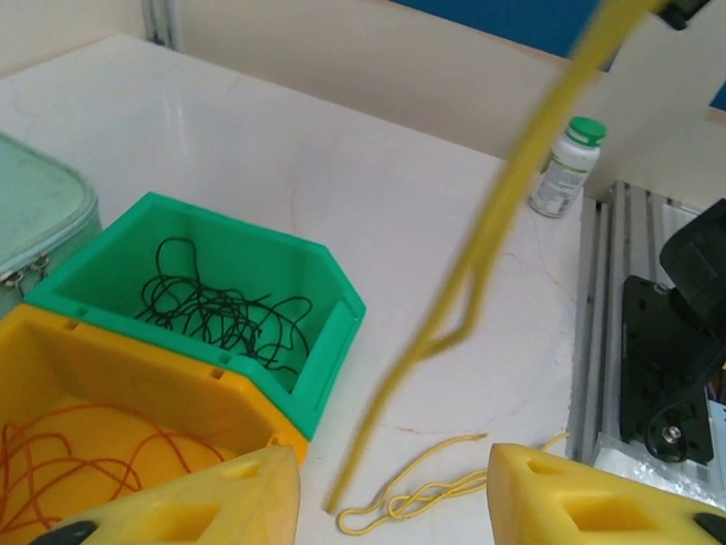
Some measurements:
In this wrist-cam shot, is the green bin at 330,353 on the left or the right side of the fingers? left
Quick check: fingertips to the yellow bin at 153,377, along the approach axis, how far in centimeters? 15.1 centimeters
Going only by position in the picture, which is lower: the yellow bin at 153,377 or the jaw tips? the jaw tips
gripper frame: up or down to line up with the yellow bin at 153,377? down
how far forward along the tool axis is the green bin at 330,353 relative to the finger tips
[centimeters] 21.2 centimeters
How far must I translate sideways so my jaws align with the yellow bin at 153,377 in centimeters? left by 13.3 centimeters
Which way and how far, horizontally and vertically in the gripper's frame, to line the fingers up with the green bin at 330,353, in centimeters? left by 4.1 centimeters, then down by 11.1 centimeters
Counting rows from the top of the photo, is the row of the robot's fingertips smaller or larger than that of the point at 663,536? smaller
